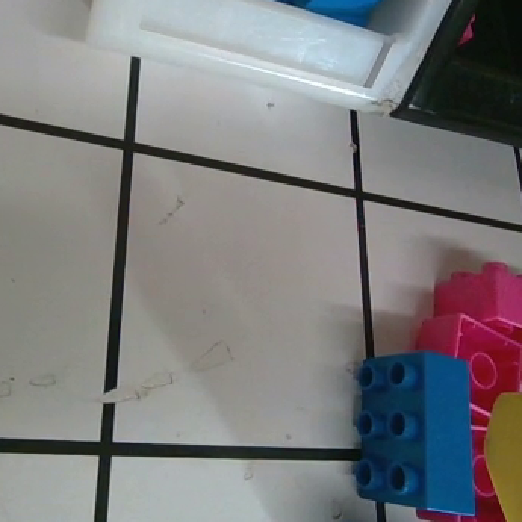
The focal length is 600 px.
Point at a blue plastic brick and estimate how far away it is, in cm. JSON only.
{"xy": [415, 416], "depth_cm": 19.1}
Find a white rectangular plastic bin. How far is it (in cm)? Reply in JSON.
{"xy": [165, 3], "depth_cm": 18.8}
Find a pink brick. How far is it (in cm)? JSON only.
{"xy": [512, 303], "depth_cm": 21.9}
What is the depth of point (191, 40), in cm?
19.6
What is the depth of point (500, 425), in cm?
9.1
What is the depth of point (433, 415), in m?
0.189
